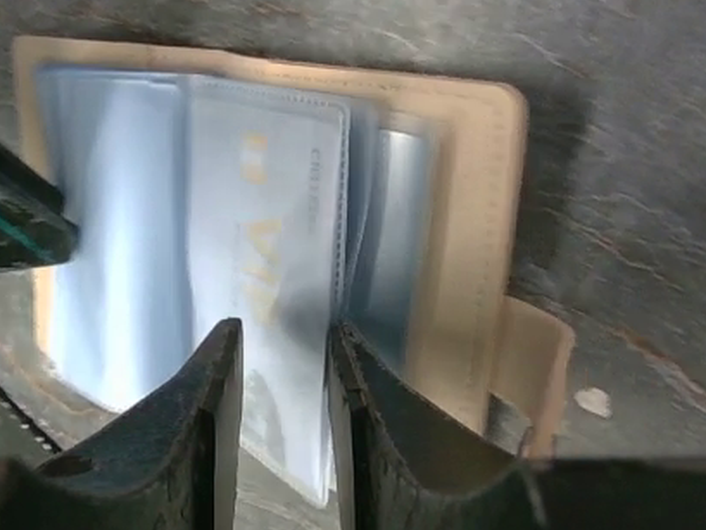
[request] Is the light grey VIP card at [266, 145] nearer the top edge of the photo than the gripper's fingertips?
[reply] Yes
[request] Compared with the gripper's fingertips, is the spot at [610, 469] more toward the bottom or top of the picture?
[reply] Bottom
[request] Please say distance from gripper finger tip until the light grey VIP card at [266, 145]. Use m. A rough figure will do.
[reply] About 0.04 m
